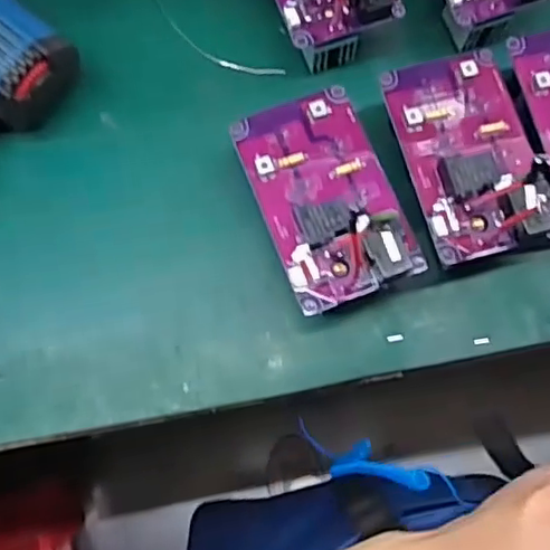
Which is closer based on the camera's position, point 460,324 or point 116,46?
point 460,324

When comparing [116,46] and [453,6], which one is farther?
[116,46]

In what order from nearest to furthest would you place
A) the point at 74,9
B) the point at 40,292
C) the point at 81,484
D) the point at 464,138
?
1. the point at 464,138
2. the point at 40,292
3. the point at 74,9
4. the point at 81,484

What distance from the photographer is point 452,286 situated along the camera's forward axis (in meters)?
0.469

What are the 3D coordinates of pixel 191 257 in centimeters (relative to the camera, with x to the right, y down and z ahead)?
(-6.0, -1.4, 48.3)

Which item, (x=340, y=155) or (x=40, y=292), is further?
(x=40, y=292)

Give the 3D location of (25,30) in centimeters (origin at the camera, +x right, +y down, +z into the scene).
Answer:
(-16.9, -16.5, 43.8)

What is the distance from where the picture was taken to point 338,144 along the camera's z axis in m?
0.437

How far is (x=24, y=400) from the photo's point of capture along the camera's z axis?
46.0cm

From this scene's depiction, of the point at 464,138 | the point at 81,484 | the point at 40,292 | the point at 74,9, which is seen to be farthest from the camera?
the point at 81,484

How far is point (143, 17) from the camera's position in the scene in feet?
1.714

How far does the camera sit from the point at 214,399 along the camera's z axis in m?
0.457

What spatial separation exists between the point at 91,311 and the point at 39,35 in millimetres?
194

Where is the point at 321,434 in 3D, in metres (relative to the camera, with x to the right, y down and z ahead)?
(0.082, 0.275, 1.203)

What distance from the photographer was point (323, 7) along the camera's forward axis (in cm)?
45.7

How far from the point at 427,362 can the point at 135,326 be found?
0.202 metres

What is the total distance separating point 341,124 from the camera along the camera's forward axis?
0.439 metres

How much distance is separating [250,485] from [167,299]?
0.842 meters

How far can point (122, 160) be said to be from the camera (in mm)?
501

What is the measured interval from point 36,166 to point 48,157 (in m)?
0.011

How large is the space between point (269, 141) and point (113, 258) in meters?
0.145

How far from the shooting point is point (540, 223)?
407 millimetres

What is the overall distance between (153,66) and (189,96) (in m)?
0.039
